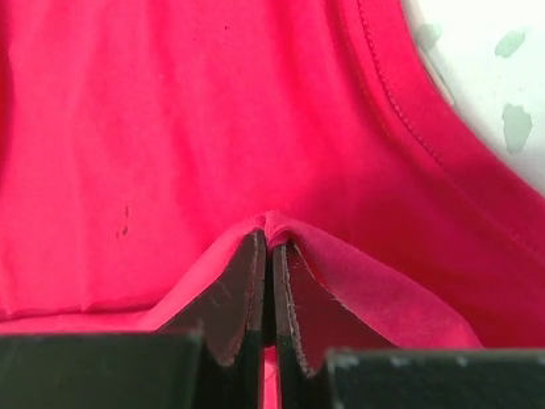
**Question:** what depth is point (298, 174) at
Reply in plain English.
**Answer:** Along the camera's viewing axis, point (298, 174) is 23.5 cm out.

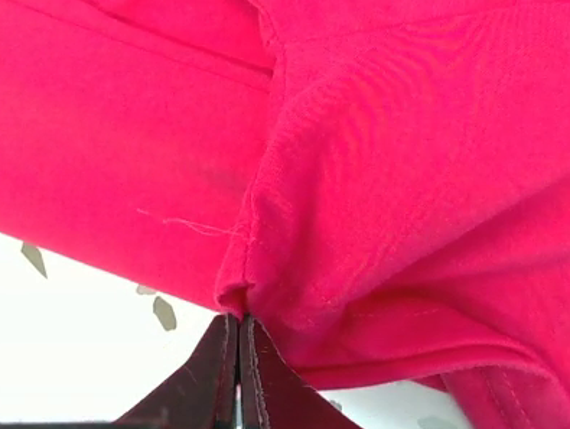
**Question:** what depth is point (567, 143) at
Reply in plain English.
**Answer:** Along the camera's viewing axis, point (567, 143) is 15.6 cm out.

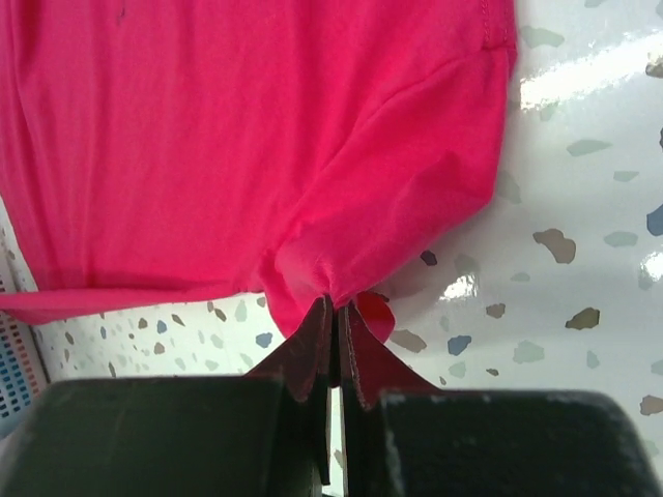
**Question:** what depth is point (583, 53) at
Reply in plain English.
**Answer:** Along the camera's viewing axis, point (583, 53) is 15.9 cm out.

